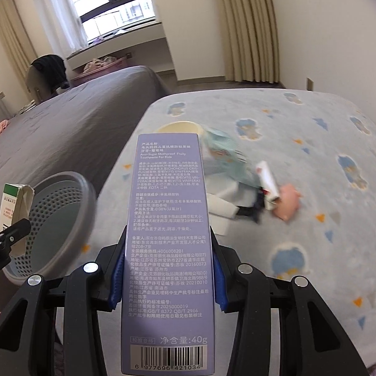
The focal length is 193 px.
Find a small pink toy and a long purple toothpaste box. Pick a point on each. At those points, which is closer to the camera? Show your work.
Small pink toy: pixel (287, 204), depth ≈ 20.3 cm
Long purple toothpaste box: pixel (168, 243), depth ≈ 9.2 cm
Depths: 9.2 < 20.3
Answer: long purple toothpaste box
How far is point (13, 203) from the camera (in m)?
0.164
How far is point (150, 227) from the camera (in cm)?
9.7
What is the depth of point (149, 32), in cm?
156.6
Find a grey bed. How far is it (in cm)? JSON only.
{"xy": [57, 131], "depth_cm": 58.3}
